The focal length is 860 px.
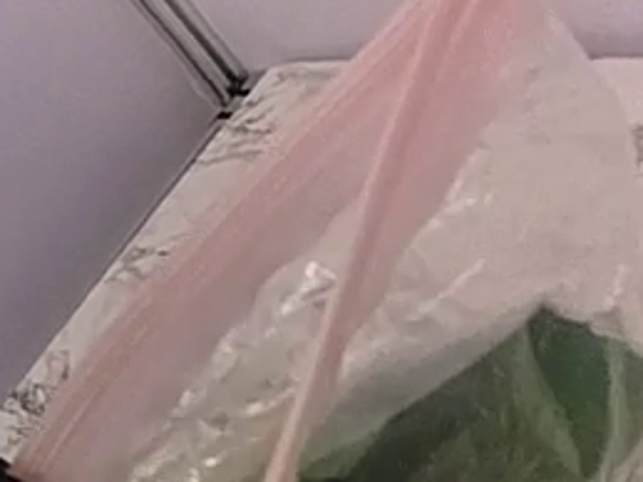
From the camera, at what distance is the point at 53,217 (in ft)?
2.297

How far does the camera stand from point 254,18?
2.333 ft

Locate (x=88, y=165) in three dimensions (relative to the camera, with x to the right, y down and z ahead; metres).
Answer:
(-0.199, -0.067, 0.719)

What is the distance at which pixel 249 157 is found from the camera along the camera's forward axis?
0.647 metres

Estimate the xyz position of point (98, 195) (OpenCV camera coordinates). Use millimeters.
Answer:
(-192, -41, 726)

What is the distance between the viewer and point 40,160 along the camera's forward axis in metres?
0.688

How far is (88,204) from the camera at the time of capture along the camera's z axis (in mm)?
721

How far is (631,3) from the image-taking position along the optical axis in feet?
1.564

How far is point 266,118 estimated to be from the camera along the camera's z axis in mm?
675

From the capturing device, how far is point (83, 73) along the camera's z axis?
70.8cm

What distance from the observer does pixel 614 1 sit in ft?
1.585

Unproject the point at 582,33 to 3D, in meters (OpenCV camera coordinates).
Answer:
(0.167, -0.131, 0.519)
